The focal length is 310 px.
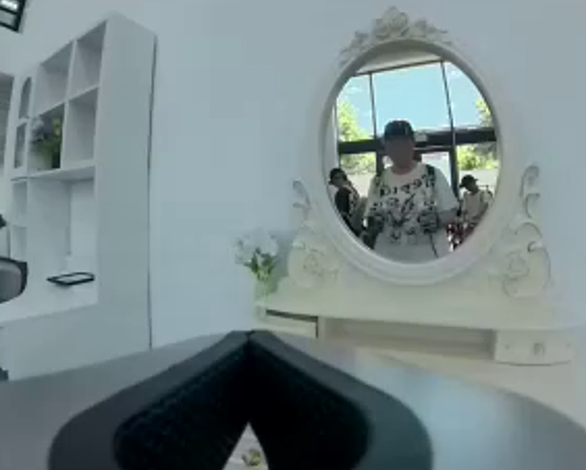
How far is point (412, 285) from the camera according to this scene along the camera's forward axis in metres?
0.785

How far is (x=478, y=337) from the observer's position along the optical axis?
0.707 meters

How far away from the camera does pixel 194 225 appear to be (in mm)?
1110

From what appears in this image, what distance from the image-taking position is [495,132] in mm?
682

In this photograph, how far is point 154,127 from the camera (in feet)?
3.829

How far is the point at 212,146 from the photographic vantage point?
105.0 centimetres

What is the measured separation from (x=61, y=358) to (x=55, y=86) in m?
1.366

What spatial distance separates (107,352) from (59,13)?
2379mm

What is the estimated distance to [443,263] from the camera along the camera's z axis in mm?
747

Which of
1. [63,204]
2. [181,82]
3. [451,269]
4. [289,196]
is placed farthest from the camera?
[63,204]

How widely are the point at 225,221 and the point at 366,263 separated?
493 millimetres

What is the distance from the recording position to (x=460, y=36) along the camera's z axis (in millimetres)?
679

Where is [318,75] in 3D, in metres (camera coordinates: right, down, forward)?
(0.088, -0.469, 0.861)

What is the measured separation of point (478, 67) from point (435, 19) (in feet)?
0.601

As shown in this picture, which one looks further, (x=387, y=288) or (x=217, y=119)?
(x=217, y=119)

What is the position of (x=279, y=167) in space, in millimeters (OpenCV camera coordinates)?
(-39, -206, 949)

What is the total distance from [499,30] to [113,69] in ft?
4.241

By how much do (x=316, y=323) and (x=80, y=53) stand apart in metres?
1.458

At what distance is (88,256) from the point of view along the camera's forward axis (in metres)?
1.360

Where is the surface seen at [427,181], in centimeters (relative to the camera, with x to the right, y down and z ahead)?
(34.5, -12.6, 77.9)

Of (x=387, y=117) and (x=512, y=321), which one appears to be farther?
(x=387, y=117)

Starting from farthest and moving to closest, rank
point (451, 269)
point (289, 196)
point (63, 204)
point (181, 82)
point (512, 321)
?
point (63, 204) → point (181, 82) → point (289, 196) → point (451, 269) → point (512, 321)

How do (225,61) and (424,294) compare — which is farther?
(225,61)
